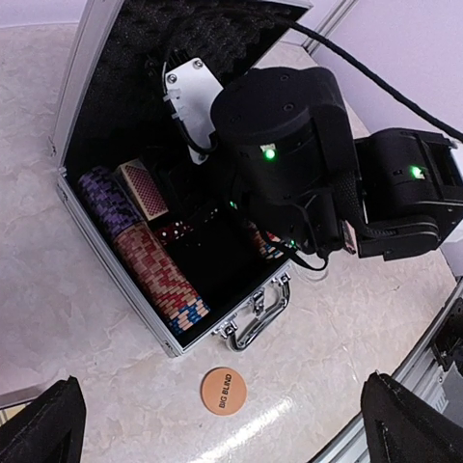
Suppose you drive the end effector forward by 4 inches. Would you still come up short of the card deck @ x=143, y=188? yes
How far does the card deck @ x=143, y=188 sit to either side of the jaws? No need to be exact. left 3 inches
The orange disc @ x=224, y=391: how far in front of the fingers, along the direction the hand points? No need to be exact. 6 inches
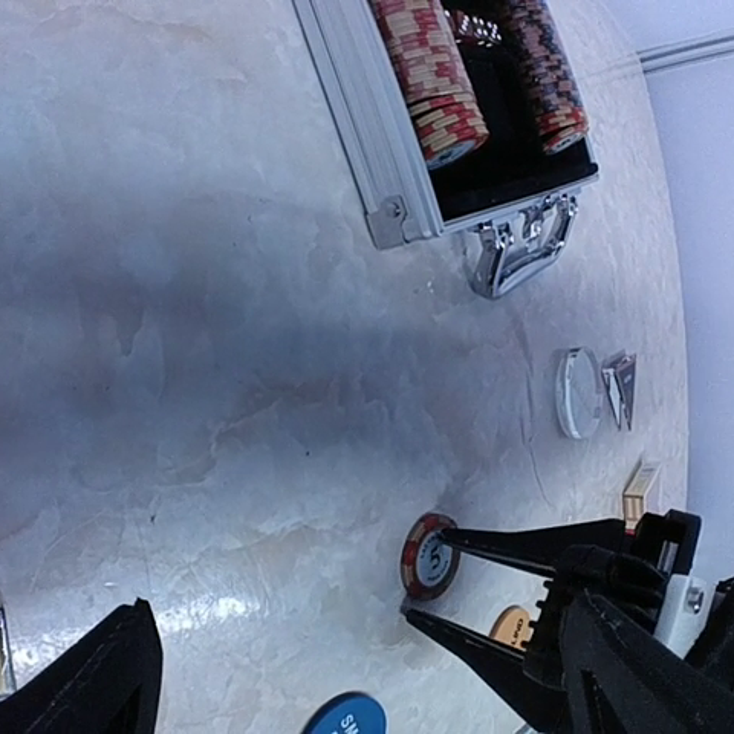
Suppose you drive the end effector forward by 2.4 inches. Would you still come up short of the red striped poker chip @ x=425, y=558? yes
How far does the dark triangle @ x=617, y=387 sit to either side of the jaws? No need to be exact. right 8 inches
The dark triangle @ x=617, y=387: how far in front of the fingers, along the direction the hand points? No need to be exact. 11 inches
